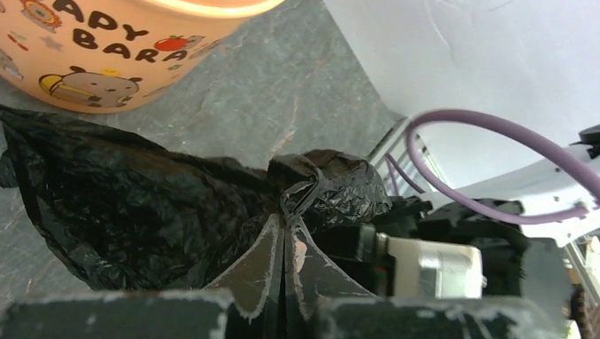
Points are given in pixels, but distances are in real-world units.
I want to know how far pixel [235, 117] is from pixel [319, 118]. Roughly is fine.
16 cm.

Nearer to camera: pixel [391, 61], or pixel [235, 117]?
Pixel [235, 117].

how far apart pixel [276, 69] and pixel [416, 74]
Roughly is fine.
28 cm.

What's the depth of pixel [528, 79] in this frame? Roughly is fine.
61 cm.

closer to camera: pixel [53, 52] or pixel [319, 118]?
Pixel [53, 52].

Give me the range from the camera to pixel [276, 69]. Roughly is fine.
57 cm.

Looking at this photo, what's the depth of pixel [416, 74]? Roughly is fine.
71 cm.

